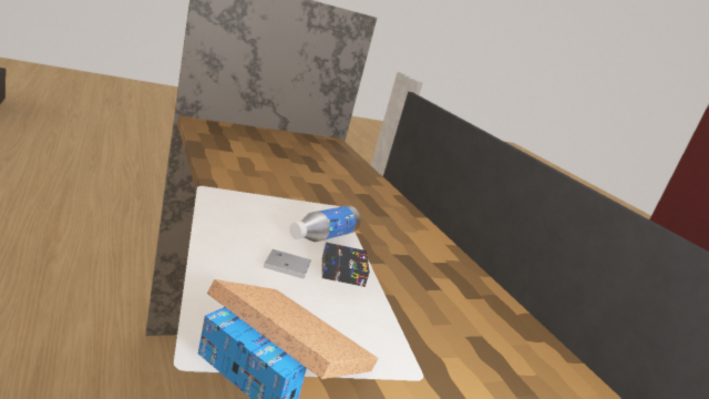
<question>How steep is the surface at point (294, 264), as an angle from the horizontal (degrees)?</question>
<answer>about 1 deg</answer>
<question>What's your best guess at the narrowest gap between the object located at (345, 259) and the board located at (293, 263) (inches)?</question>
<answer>about 0.8 in</answer>
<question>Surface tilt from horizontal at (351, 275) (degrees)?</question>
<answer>about 90 deg</answer>
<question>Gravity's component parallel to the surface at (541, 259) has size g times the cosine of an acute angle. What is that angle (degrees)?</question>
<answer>about 0 deg</answer>
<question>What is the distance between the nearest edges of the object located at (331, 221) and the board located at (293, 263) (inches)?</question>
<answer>about 1.7 in</answer>
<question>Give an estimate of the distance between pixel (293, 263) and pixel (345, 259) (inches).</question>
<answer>about 3.3 in</answer>
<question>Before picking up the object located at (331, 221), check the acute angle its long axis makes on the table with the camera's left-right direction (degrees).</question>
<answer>about 48 deg</answer>
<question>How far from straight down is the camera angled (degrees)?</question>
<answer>about 69 deg</answer>
